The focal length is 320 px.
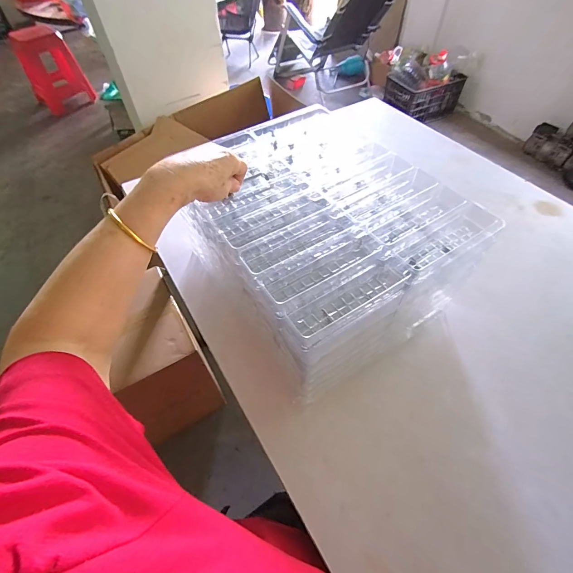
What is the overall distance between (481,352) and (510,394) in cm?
7.8

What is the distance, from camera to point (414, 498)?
437 mm

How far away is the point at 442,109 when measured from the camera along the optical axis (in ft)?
7.895

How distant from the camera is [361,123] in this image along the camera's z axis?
3.312ft

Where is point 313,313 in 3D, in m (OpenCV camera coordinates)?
(0.034, 0.034, 0.399)

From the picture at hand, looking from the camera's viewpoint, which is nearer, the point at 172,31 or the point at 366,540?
the point at 366,540

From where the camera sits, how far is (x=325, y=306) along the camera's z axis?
0.403 m

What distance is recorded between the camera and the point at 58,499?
192mm

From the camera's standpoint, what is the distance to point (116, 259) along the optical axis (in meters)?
0.339

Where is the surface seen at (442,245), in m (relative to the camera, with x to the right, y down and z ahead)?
(0.226, -0.060, 0.465)

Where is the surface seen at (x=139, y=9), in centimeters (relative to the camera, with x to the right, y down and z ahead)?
(-61.7, -116.5, 135.1)

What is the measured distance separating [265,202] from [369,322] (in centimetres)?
25.8

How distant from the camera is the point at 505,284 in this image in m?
0.648

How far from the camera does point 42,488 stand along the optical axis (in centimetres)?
18.8

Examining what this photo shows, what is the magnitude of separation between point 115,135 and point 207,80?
972 mm

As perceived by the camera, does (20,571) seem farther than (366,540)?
No

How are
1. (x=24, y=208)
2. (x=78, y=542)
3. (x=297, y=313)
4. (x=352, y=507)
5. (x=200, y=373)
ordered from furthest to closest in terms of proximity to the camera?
(x=24, y=208)
(x=200, y=373)
(x=352, y=507)
(x=297, y=313)
(x=78, y=542)

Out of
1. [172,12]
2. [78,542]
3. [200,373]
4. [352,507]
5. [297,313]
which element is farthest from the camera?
[172,12]

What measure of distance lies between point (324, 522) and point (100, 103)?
262.6 centimetres

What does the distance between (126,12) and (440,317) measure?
1.718 m

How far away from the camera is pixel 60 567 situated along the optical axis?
16.5 cm

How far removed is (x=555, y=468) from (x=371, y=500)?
281mm
